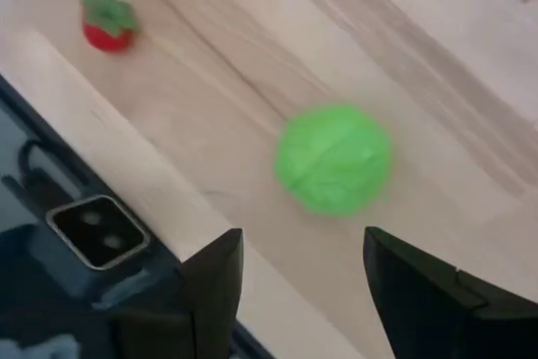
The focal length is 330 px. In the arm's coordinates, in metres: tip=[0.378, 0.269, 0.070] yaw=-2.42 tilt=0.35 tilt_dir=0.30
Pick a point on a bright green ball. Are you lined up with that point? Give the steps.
Bright green ball: at (334, 159)
Where the gripper would land: (320, 212)
Offset right in the picture ~ 0.005 m
Offset up in the picture ~ 0.024 m
Picture right, in the arm's axes = (cos(yaw), sin(yaw)) = (cos(-2.42), sin(-2.42)) = (-0.751, -0.661)
Picture up, in the arm's axes = (-sin(yaw), cos(yaw)) = (0.661, -0.751)
Move = offset right * picture right + offset up * picture up = 0.005 * (-0.751, -0.661) + 0.024 * (0.661, -0.751) = (0.012, -0.021) m
Target = tip + move = (0.378, 0.269) + (0.012, -0.021) = (0.390, 0.248) m
Distance to move = sqrt(0.012**2 + (-0.021)**2) = 0.024 m
Lined up (within 0.02 m)? 0.024 >= 0.02, so no
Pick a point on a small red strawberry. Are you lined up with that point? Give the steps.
Small red strawberry: at (110, 24)
Where the gripper would land: (320, 212)
Offset right in the picture ~ -0.120 m
Offset up in the picture ~ 0.087 m
Picture right, in the arm's axes = (cos(yaw), sin(yaw)) = (cos(-2.42), sin(-2.42)) = (-0.751, -0.661)
Picture up, in the arm's axes = (-sin(yaw), cos(yaw)) = (0.661, -0.751)
Move = offset right * picture right + offset up * picture up = -0.120 * (-0.751, -0.661) + 0.087 * (0.661, -0.751) = (0.148, 0.014) m
Target = tip + move = (0.378, 0.269) + (0.148, 0.014) = (0.526, 0.283) m
Distance to move = sqrt(0.148**2 + 0.014**2) = 0.149 m
Lined up (within 0.02 m)? 0.149 >= 0.02, so no
